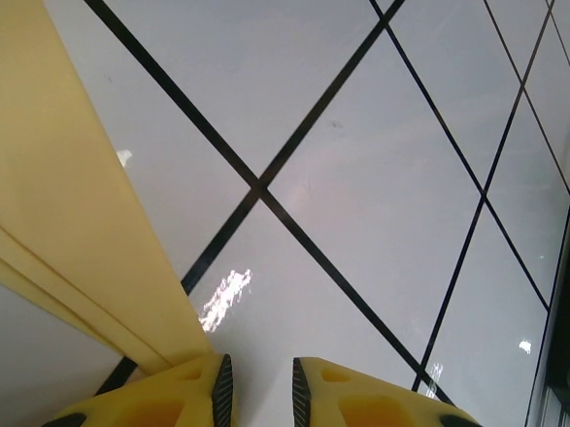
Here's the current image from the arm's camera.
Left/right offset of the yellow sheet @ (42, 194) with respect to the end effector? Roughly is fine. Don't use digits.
five centimetres left
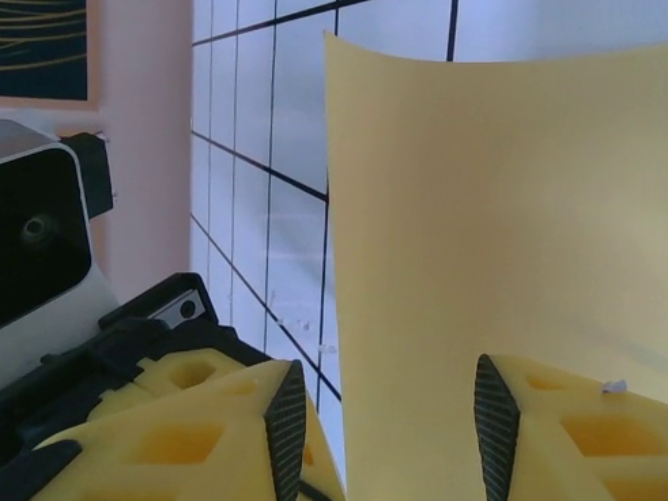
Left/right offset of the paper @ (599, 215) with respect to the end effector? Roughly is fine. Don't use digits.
five centimetres right
